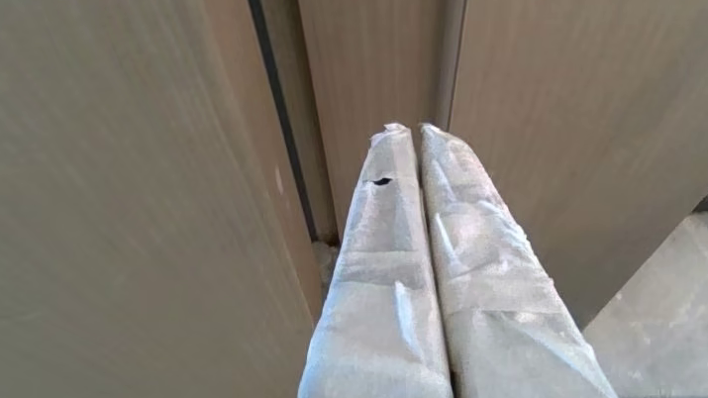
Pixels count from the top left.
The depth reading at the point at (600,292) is 0.58 metres.
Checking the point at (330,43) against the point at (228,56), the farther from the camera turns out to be the point at (330,43).
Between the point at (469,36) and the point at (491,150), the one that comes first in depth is the point at (469,36).
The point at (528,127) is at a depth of 0.31 metres.
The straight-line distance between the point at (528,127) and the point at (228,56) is 0.17 metres.
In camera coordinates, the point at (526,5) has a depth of 0.24 metres.
